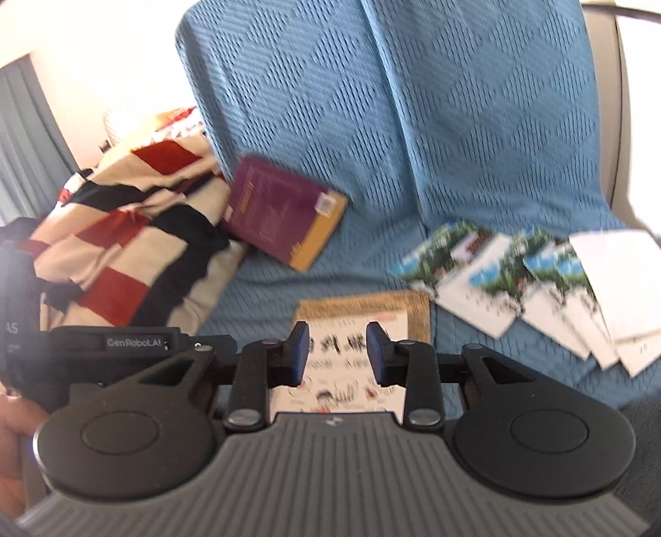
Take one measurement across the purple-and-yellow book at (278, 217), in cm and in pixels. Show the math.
Actual size ≈ 15.1 cm
Opposite edges: (263, 252), (297, 174)
Apparent size = √((297 - 263)² + (252 - 174)²) = 85 px
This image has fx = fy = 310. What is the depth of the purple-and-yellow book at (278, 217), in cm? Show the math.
Distance = focal length × actual size / apparent size = 310 × 15.1 / 85 = 55.1 cm
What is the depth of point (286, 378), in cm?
8.9
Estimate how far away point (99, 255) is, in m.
0.41
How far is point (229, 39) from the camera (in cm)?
38.6
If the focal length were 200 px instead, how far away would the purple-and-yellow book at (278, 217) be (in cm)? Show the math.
Distance = focal length × actual size / apparent size = 200 × 15.1 / 85 = 35.5 cm
